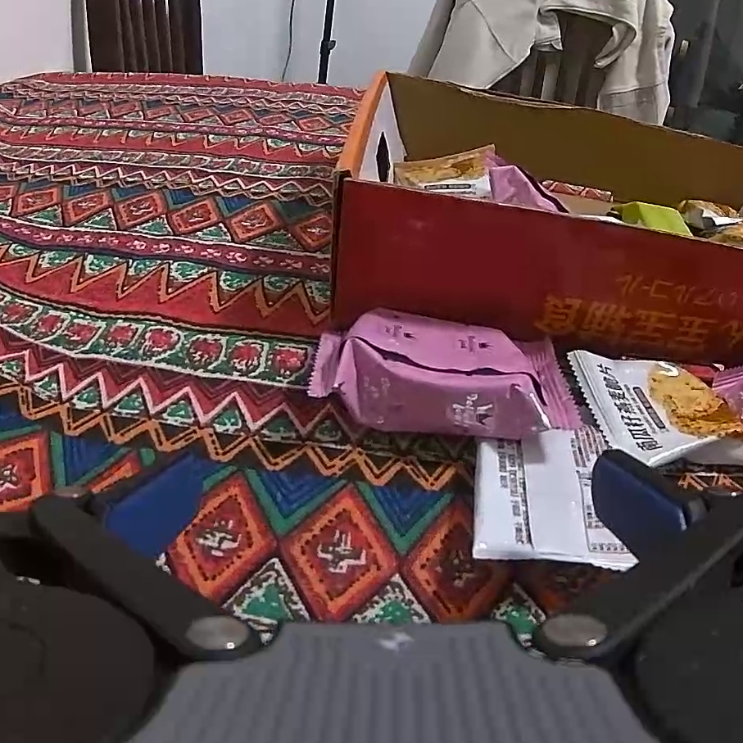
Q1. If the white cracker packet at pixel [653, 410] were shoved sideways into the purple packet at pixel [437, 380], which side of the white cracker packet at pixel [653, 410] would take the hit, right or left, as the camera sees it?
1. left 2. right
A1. 1

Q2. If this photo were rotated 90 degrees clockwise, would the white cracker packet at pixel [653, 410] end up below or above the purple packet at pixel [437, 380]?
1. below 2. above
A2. 1

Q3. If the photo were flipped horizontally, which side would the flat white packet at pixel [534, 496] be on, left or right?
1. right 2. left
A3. 2

